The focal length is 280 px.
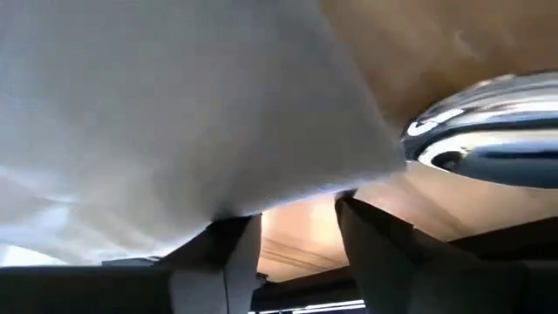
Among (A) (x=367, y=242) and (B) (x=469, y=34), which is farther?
(A) (x=367, y=242)

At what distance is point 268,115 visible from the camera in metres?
0.072

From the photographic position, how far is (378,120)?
0.241 ft

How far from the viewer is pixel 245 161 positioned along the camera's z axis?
0.085 m

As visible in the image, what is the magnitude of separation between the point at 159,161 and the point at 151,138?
1.1 centimetres

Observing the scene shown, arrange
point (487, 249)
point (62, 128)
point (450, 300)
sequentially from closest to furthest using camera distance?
point (450, 300), point (62, 128), point (487, 249)

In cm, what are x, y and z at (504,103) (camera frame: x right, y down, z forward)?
(5.2, -1.3, 6.4)

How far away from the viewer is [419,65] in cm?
6.0

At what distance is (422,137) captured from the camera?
0.251ft

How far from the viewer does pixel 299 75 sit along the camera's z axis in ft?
0.206

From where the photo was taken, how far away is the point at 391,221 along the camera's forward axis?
79mm

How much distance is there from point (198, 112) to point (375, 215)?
58 millimetres

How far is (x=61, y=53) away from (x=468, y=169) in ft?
0.347

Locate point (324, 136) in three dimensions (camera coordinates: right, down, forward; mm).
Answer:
(13, -6, 78)

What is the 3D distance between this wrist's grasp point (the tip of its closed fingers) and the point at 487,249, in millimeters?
83

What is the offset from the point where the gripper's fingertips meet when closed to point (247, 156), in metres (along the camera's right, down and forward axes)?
(-0.019, -0.019, -0.026)

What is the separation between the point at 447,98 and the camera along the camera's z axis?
2.63 inches

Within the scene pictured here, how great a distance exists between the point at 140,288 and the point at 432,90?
0.224 feet

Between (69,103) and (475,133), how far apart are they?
0.103 m

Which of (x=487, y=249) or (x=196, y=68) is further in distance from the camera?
(x=487, y=249)

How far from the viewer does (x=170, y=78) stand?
64 millimetres

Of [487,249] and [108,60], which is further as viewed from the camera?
[487,249]

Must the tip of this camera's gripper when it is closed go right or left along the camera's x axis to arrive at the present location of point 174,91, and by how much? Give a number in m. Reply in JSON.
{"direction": "left", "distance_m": 0.035}

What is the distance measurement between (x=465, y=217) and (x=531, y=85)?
6.8 cm

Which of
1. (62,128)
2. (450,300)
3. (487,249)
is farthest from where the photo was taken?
(487,249)

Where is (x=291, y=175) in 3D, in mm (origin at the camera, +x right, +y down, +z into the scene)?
(4, 5, 89)
